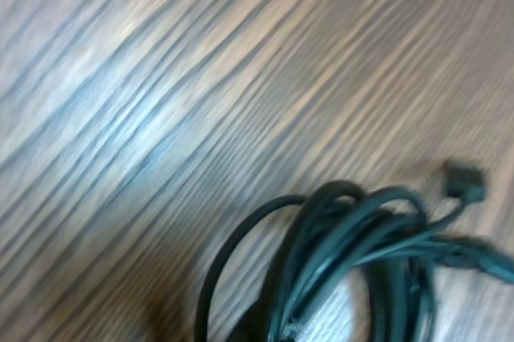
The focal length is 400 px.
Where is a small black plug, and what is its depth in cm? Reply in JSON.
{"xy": [465, 177], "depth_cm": 17.5}
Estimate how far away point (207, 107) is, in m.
0.143
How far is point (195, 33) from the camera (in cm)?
14.1
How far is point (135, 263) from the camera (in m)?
0.136
